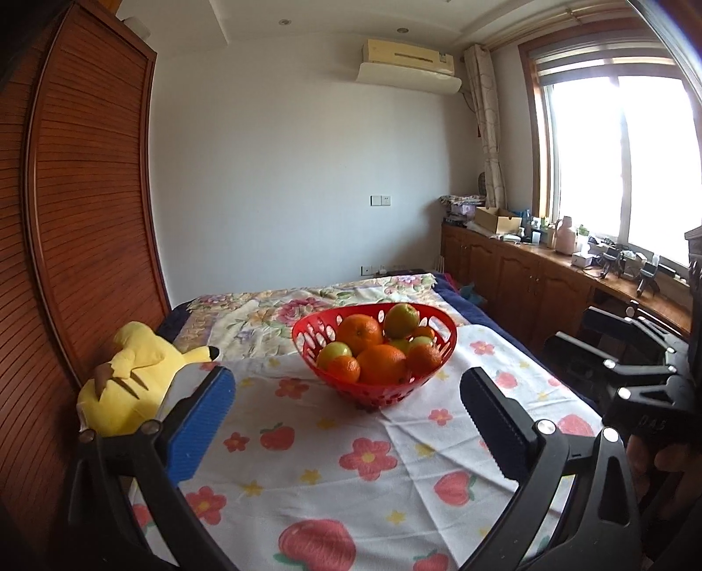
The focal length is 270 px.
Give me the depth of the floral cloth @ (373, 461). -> 28 cm
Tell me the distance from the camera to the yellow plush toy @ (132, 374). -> 48 cm
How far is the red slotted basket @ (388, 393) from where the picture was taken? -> 30 cm
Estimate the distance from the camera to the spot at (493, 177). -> 178 cm
